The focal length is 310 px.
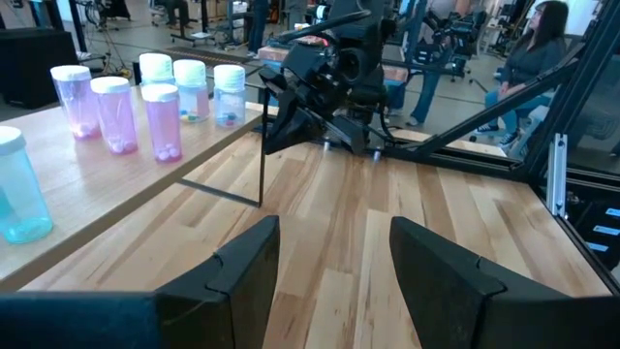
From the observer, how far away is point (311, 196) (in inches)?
19.83

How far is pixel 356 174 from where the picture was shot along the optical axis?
58.2cm

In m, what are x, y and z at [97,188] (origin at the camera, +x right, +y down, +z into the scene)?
(-0.158, 0.008, 0.229)

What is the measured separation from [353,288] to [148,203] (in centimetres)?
30.7

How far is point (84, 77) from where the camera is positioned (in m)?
0.293

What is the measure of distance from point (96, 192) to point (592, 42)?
2.277 ft

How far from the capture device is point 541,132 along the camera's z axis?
581 mm

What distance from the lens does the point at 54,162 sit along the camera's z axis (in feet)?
0.826

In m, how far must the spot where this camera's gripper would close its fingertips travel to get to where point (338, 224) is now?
0.346

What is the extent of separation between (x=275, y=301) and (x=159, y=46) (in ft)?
15.746

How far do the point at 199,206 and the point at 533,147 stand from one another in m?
0.613

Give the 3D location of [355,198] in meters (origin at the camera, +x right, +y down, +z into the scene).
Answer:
(0.070, 0.035, 0.514)

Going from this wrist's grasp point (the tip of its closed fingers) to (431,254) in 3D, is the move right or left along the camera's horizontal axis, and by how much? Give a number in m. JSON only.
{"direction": "right", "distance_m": 0.020}

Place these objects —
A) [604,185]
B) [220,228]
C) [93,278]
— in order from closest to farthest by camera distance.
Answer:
[93,278]
[220,228]
[604,185]

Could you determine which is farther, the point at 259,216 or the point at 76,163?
the point at 259,216

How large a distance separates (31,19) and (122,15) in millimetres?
1815

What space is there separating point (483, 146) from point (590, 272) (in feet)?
1.216

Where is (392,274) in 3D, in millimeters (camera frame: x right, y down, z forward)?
(98, 119, 380)

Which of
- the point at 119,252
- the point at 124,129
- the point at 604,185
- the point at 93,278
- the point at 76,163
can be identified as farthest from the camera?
the point at 604,185

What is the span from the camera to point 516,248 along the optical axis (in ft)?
1.461

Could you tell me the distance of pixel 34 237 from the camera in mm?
181

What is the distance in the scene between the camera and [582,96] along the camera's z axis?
1.735 ft

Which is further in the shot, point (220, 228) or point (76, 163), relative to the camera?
point (220, 228)

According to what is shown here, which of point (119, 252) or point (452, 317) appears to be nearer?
point (452, 317)

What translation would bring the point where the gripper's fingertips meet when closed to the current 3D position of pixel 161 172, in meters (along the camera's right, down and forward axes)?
(-0.135, -0.023, 0.150)

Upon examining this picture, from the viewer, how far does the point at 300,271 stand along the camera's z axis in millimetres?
369

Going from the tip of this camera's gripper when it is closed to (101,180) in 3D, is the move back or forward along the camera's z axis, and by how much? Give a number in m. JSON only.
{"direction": "forward", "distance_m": 0.128}
